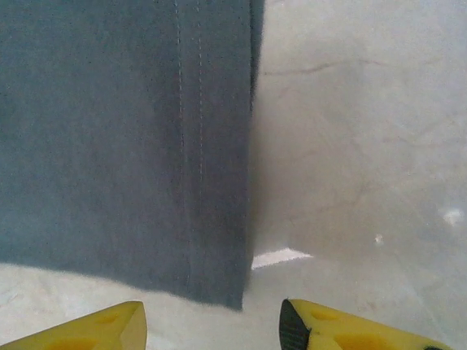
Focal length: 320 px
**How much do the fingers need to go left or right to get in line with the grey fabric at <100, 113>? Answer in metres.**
left by 0.040

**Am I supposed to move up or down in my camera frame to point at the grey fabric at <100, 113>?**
up

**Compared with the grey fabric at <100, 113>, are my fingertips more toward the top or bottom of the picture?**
bottom

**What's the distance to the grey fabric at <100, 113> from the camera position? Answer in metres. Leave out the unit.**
0.114

